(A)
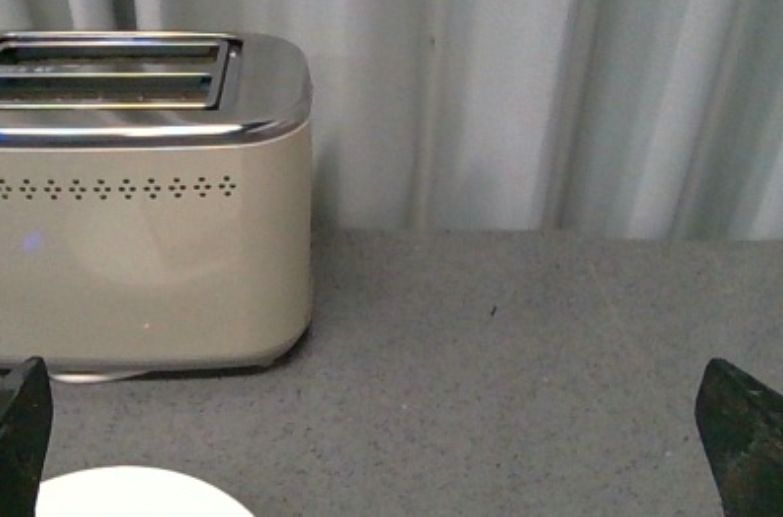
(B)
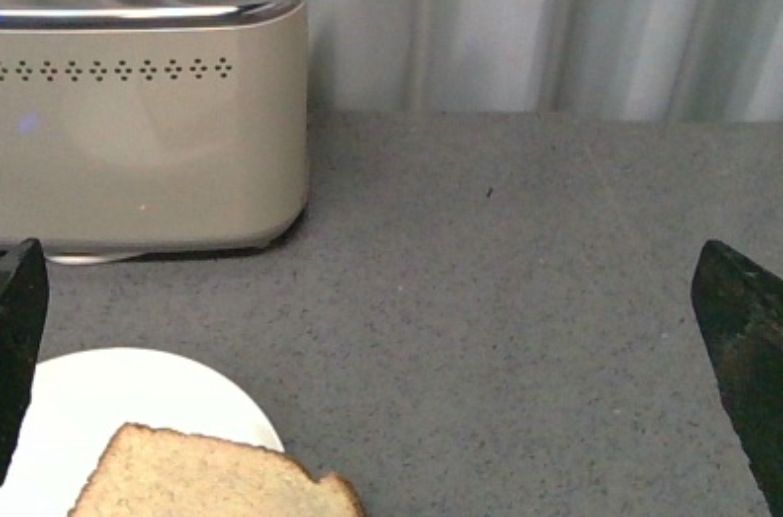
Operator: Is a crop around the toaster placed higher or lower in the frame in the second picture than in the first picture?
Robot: higher
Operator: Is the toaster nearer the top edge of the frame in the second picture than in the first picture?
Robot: yes
